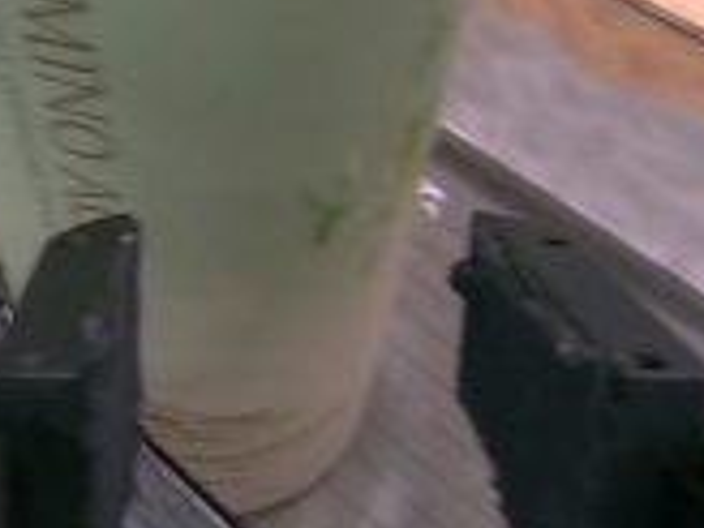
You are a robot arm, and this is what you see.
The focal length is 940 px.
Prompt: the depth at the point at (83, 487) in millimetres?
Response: About 73 mm.

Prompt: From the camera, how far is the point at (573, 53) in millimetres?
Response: About 243 mm.

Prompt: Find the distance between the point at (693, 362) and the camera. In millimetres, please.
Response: About 79 mm.

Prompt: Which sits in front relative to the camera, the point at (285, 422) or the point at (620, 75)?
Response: The point at (285, 422).

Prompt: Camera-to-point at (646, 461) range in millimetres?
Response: About 79 mm.

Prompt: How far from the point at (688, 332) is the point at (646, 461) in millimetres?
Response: About 194 mm.

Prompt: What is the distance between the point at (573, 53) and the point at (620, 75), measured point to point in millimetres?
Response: About 13 mm.

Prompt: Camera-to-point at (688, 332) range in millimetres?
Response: About 262 mm.

